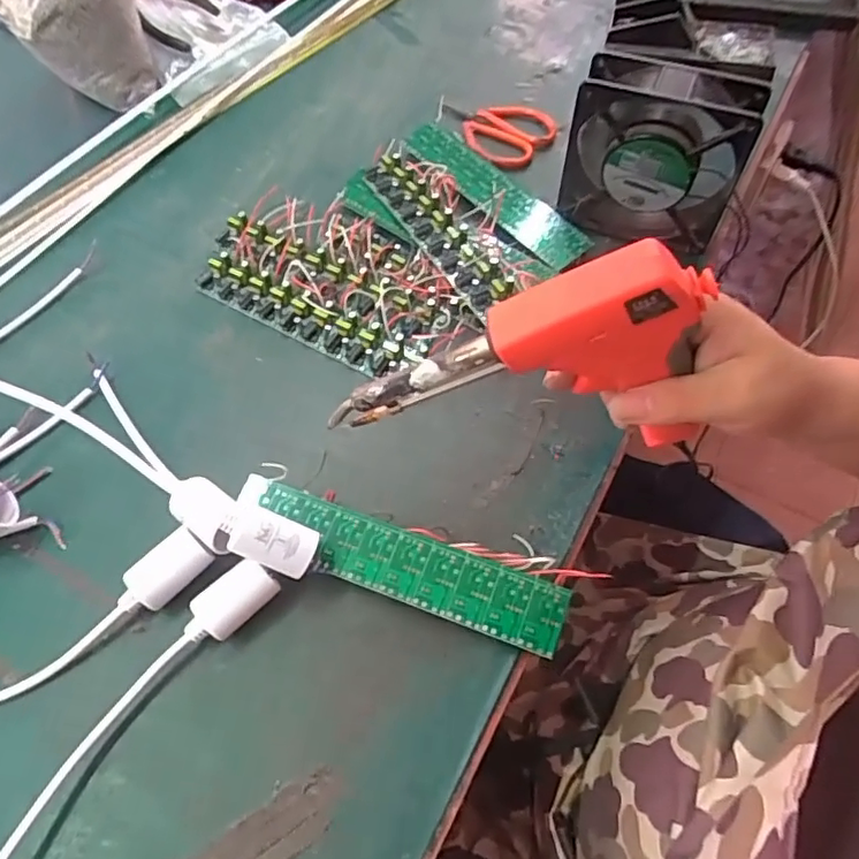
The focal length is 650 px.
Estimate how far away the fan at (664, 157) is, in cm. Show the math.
Opposite edges: (667, 60), (621, 241)
Actual size ≈ 13.3 cm
Size in pixels = √((667 − 621)² + (241 − 60)²) = 187 px
Distance = focal length × actual size ÷ size in pixels = 650 × 13.3 ÷ 187 = 46.2 cm
